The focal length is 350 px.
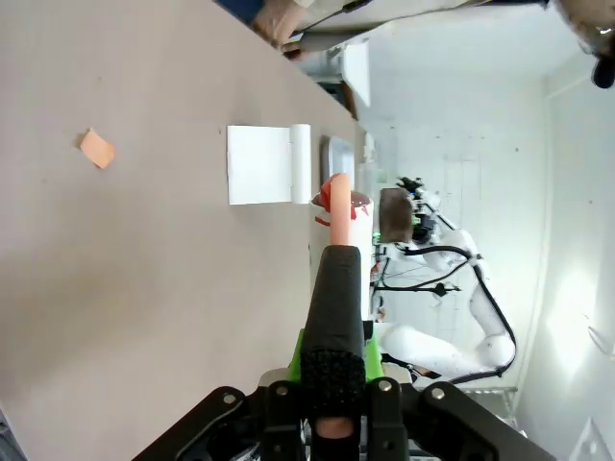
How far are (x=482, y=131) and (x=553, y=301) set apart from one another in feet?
6.257

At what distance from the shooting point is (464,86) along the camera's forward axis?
10.620 ft

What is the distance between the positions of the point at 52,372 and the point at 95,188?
5.72 inches

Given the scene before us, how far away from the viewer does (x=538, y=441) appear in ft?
8.287

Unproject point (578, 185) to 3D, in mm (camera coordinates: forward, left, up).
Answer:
(2360, -2352, 431)

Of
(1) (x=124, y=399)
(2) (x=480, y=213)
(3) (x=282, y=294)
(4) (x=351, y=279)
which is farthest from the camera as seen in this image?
(2) (x=480, y=213)

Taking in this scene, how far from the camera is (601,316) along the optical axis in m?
1.897

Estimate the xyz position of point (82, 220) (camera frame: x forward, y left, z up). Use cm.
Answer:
(22.8, 17.2, 1.2)

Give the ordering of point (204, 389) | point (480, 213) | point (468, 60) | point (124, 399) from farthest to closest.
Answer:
point (480, 213) > point (468, 60) > point (204, 389) > point (124, 399)

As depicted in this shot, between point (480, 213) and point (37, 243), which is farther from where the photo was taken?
point (480, 213)

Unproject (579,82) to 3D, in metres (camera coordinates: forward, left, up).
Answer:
(2.099, -2.308, 1.301)

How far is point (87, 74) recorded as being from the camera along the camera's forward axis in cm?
21.5

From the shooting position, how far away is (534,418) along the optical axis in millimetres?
2784

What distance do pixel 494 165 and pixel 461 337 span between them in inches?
74.18

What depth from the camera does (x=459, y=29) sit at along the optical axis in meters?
2.410

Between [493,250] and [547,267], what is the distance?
64.7 centimetres

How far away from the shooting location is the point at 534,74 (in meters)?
2.780

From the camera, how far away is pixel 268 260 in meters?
0.563

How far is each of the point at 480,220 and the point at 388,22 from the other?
3209 millimetres

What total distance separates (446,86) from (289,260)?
11.395ft

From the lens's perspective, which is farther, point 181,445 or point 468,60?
point 468,60

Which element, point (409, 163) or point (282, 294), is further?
point (409, 163)

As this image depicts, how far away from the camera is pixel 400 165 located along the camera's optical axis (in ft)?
11.983
